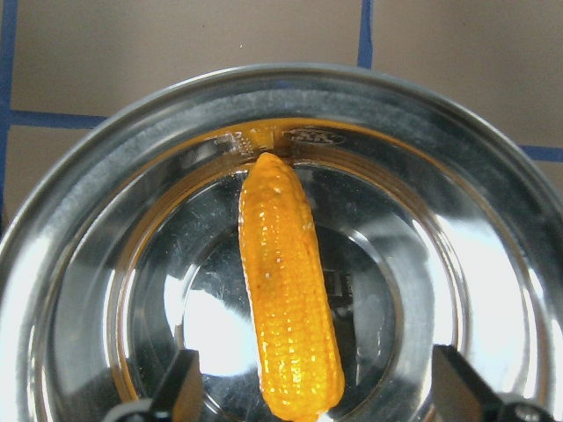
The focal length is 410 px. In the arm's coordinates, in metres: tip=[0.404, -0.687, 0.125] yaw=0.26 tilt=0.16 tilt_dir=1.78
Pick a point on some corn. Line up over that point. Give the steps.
Corn: at (300, 371)
Where the gripper would land: (307, 334)
Error right in the picture: about -0.004 m
Error up in the picture: about -0.019 m
Picture right, in the arm's axes = (cos(yaw), sin(yaw)) = (cos(0.26), sin(0.26)) = (0.966, 0.257)
Picture up, in the arm's axes = (-sin(yaw), cos(yaw)) = (-0.257, 0.966)
Move = error right * picture right + error up * picture up = -0.004 * (0.966, 0.257) + (-0.019) * (-0.257, 0.966) = (0.001, -0.019) m
Target = tip + move = (0.404, -0.687) + (0.001, -0.019) = (0.405, -0.706) m
Length of the move = sqrt(0.001^2 + (-0.019)^2) = 0.019 m
Lined up before the move (within 0.02 m)? 0.019 < 0.02, so yes
